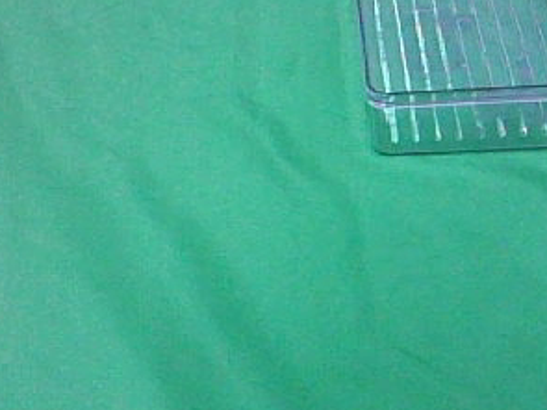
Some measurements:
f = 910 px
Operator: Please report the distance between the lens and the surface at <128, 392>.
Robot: 38.8 centimeters
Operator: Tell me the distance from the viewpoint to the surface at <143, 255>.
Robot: 42.8 centimeters
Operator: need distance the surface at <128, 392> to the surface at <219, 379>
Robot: 3.8 centimeters
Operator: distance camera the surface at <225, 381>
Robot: 38.9 centimeters
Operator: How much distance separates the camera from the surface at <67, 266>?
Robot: 42.6 centimeters
